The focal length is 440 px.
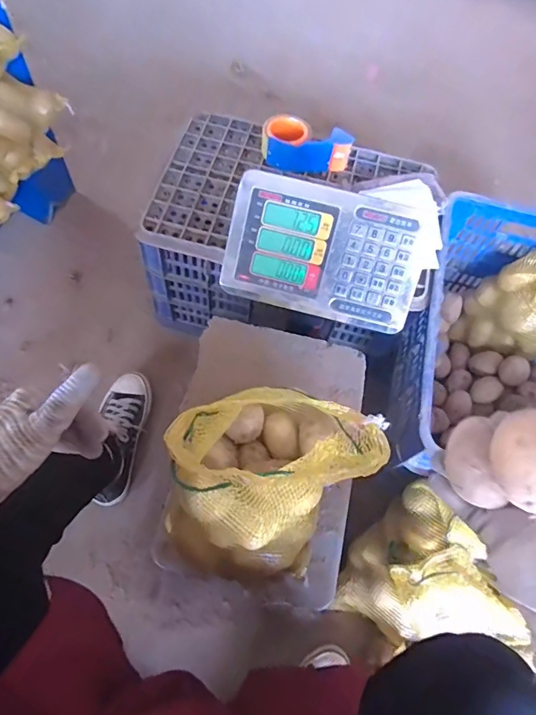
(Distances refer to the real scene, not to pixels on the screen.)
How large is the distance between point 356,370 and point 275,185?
0.950ft

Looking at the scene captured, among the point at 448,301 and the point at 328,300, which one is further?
the point at 448,301

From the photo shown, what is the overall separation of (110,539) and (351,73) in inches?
62.43

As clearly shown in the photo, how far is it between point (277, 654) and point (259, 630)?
5.6 centimetres

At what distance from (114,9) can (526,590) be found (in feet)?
6.61

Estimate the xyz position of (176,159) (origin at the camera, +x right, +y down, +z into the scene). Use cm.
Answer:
(-16.7, -36.4, 80.1)

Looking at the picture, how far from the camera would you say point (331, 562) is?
695 mm

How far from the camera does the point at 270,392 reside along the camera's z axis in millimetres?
479

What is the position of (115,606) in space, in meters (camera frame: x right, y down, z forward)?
(-0.260, 0.425, 0.744)

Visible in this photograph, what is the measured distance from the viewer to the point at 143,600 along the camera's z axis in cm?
75.5

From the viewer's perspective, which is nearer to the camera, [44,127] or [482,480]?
[482,480]

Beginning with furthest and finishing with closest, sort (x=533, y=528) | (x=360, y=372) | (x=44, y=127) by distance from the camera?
(x=44, y=127) → (x=360, y=372) → (x=533, y=528)

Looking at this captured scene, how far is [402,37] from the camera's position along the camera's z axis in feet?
5.48

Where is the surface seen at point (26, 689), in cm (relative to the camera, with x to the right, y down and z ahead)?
(-20.7, 28.6, 37.5)

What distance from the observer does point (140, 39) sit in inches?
61.81

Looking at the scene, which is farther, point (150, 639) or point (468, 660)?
point (150, 639)

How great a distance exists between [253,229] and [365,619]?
2.216ft

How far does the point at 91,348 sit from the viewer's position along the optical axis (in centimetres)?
94.8

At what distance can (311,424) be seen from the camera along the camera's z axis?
21.52 inches

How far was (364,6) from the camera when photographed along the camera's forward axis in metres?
1.73

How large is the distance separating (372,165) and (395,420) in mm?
487

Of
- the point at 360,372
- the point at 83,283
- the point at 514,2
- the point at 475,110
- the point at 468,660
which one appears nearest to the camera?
the point at 468,660

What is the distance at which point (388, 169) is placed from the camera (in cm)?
84.3
